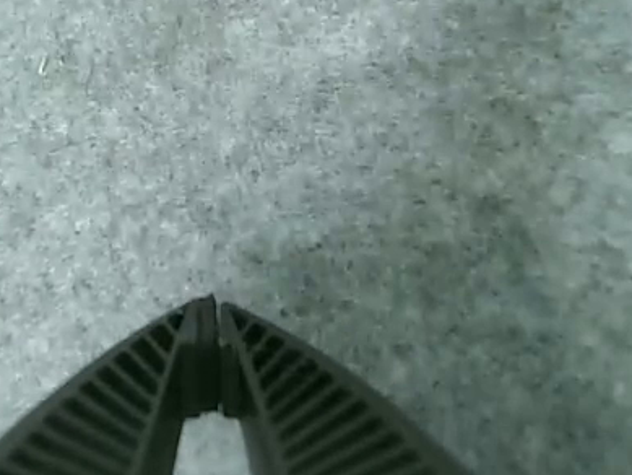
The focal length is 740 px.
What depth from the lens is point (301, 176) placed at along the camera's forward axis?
0.173m

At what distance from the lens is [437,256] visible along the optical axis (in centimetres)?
17.1

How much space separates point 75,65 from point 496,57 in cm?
10.1

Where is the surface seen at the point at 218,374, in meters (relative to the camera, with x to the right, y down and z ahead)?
(-0.016, 0.023, 0.125)

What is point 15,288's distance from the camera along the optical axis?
17.4 centimetres

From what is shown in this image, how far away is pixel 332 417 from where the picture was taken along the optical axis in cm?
10.2

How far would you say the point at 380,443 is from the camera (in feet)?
0.321

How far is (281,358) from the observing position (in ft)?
0.376

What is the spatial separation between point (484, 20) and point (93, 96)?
9.5cm

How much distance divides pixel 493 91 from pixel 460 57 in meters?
0.011

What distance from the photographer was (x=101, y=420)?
100mm

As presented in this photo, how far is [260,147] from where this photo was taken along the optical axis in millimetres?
174

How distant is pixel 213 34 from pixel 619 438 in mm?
128

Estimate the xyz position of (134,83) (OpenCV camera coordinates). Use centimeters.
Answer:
(-4.4, -3.7, 17.5)

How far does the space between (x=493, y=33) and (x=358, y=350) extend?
79 millimetres

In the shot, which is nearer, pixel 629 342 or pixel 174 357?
pixel 174 357

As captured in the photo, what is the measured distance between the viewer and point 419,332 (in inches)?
6.68

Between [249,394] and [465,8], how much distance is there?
10.9cm

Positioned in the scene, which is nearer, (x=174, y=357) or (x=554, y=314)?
(x=174, y=357)

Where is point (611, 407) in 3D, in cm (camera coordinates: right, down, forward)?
(6.3, 3.6, 16.8)
